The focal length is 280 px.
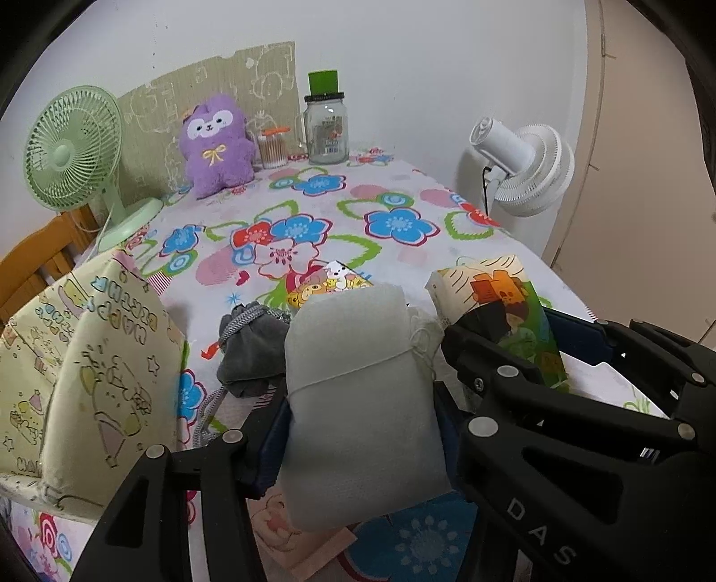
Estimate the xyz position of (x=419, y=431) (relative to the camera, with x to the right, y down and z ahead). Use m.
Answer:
(0.021, 0.041, 0.089)

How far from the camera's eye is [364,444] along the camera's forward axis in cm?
8.6

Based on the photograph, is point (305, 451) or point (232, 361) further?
point (232, 361)

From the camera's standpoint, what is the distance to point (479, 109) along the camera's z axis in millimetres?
584

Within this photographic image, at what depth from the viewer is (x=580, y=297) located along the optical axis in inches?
37.58

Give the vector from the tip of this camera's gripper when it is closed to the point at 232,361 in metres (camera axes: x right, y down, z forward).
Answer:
(-0.074, -0.007, 0.016)

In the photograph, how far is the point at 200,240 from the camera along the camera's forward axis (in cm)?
30.4

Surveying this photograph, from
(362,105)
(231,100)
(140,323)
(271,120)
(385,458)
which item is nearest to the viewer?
(385,458)

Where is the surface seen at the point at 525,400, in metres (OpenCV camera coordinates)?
(0.044, 0.023, 0.061)

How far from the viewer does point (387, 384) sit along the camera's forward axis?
0.309ft

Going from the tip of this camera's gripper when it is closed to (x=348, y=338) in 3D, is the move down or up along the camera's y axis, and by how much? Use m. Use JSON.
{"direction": "up", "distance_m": 0.026}

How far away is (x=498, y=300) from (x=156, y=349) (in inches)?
7.93

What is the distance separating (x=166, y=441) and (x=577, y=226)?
1.36 meters

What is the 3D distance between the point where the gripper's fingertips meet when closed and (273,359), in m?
0.05

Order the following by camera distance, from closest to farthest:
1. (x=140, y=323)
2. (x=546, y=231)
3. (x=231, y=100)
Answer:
(x=140, y=323), (x=231, y=100), (x=546, y=231)

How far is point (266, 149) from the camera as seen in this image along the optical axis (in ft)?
1.48

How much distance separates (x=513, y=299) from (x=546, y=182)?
594mm

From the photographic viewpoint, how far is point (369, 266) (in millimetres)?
247

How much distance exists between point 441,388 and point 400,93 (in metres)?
0.71

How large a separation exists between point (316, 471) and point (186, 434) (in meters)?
0.12

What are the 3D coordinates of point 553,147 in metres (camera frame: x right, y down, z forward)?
(0.469, -0.401, 0.454)

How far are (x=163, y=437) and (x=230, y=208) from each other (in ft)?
1.13

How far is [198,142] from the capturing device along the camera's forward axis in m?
0.36

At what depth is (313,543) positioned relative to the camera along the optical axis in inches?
3.87

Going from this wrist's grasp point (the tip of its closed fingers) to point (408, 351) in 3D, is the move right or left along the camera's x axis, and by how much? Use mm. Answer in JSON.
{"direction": "right", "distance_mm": 18}

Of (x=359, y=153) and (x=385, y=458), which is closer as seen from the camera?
(x=385, y=458)

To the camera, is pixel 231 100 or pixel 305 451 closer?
pixel 305 451
